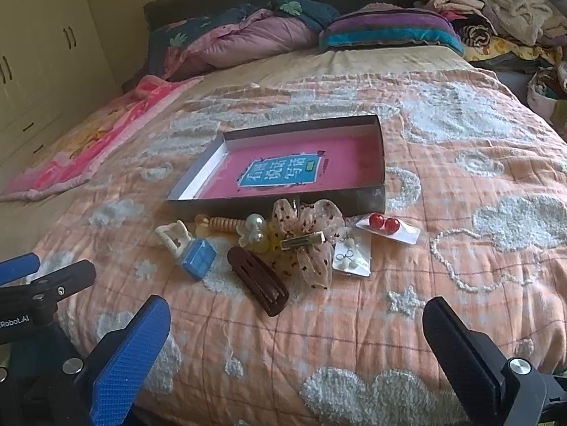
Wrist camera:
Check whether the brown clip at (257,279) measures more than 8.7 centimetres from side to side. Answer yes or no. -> No.
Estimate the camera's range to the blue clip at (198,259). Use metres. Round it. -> Maybe 0.34 metres.
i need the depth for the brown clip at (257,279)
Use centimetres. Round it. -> About 32 centimetres from the camera.
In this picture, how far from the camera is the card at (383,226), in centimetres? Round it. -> The depth is 33 centimetres.
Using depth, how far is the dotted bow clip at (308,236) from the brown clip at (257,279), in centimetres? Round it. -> Roughly 7 centimetres in a straight line.
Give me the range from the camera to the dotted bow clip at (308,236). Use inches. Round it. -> Depth: 12 inches.
